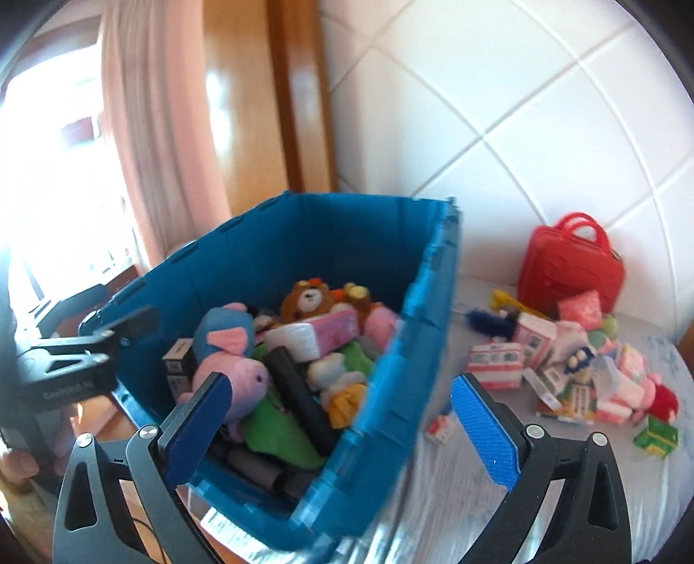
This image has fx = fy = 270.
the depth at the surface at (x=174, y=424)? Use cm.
about 7.1 centimetres
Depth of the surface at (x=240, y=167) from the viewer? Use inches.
about 30.2 inches
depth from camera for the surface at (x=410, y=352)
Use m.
about 0.185 metres
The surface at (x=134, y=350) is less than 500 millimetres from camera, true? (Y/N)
Y
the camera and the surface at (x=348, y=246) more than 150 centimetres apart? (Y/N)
N
